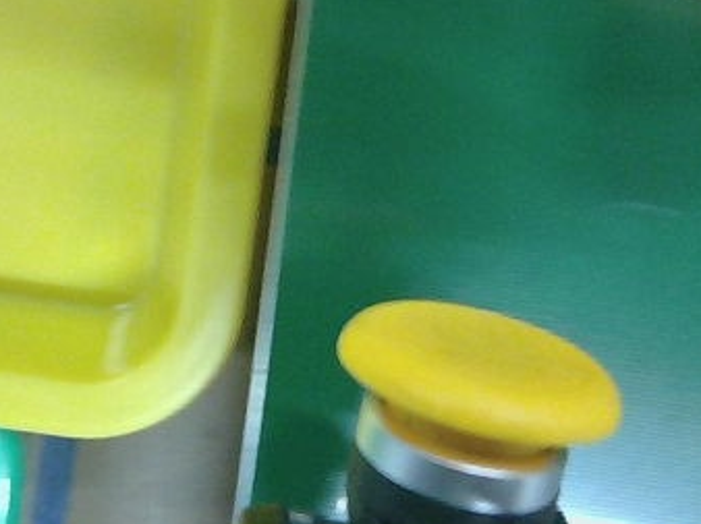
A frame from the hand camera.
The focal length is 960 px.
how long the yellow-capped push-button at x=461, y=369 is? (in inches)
1.6
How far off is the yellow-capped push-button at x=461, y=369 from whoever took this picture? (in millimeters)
133
